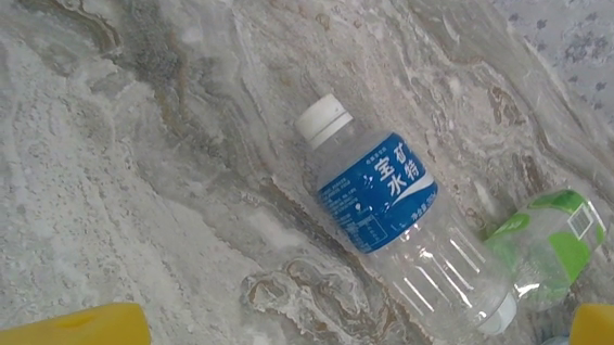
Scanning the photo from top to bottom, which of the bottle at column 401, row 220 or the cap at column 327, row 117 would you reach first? the cap
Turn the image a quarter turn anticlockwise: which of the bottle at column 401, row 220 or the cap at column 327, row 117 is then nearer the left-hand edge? the cap
